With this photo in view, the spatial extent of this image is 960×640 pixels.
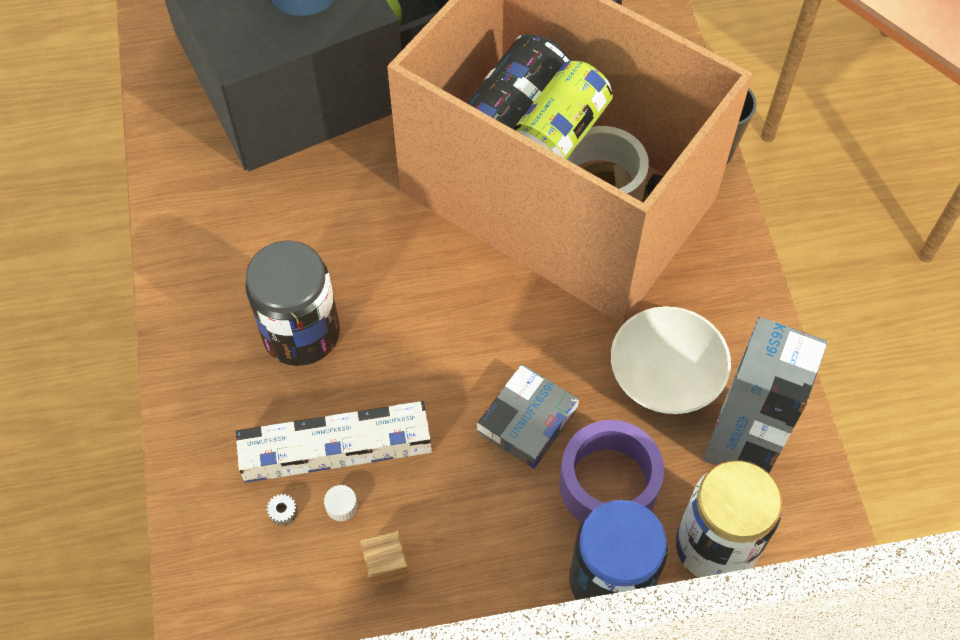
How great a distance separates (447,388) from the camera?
1321 mm

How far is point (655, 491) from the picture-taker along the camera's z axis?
3.987 feet

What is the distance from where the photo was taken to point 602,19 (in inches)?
51.36

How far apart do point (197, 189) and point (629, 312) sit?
51.2 centimetres

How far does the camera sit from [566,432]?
4.255ft

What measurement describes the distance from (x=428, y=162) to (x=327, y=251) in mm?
158

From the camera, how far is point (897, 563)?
0.679 m

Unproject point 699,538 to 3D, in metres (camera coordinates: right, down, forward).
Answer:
(0.200, 0.199, 1.144)

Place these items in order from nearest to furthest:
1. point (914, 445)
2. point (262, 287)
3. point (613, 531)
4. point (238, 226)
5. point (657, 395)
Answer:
point (613, 531) → point (262, 287) → point (657, 395) → point (238, 226) → point (914, 445)

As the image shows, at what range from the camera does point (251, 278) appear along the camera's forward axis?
1237 millimetres

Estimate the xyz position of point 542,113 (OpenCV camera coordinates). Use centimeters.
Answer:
(6.3, -20.8, 126.6)

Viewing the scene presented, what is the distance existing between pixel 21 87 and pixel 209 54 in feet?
4.462

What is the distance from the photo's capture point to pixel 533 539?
4.077ft

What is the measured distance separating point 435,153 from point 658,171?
282 mm

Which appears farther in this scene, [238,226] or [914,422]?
[914,422]

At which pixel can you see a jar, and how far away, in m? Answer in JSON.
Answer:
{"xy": [566, 108], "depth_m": 1.266}

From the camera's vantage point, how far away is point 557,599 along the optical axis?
1214mm

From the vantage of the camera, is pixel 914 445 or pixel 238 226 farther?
pixel 914 445
